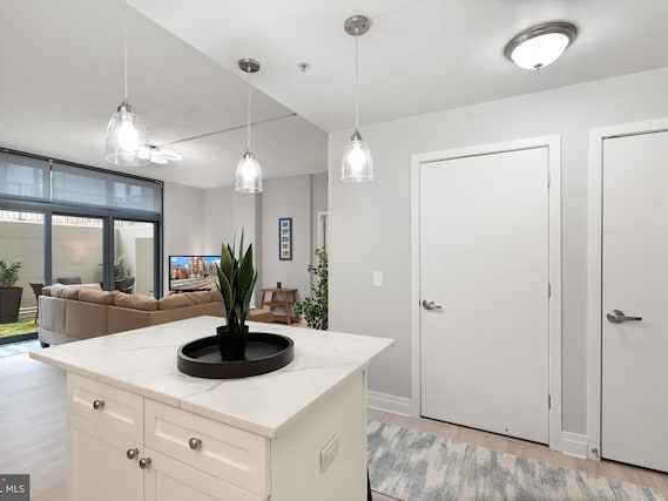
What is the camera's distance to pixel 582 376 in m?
2.19

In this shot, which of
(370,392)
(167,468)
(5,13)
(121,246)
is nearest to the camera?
(167,468)

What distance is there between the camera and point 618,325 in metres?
2.10

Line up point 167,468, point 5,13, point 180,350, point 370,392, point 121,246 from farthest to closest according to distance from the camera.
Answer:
point 121,246 > point 370,392 > point 5,13 > point 180,350 > point 167,468

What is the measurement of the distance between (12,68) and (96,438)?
2.76m

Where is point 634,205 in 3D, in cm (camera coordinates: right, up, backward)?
(173, 26, -206)

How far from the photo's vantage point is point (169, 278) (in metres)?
6.36

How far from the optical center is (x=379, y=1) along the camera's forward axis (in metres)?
1.46

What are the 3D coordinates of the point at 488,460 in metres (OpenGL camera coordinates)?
(0.92, -1.25, -2.11)

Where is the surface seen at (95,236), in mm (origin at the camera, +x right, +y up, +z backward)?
(-3835, 227, -5490)

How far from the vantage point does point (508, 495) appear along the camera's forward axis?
1.82 meters

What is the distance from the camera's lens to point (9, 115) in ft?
10.8

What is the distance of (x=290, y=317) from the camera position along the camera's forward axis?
5.95 m

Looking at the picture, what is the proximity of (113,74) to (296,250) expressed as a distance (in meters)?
4.02

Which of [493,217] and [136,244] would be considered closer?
[493,217]

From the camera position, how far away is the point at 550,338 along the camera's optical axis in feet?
7.37

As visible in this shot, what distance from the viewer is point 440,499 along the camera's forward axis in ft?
5.88

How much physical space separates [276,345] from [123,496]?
69 centimetres

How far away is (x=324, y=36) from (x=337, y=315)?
2034 mm

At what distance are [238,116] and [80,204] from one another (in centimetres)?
340

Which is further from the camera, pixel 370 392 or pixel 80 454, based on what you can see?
pixel 370 392

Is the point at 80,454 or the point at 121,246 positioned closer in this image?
the point at 80,454

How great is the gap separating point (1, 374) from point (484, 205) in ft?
15.6
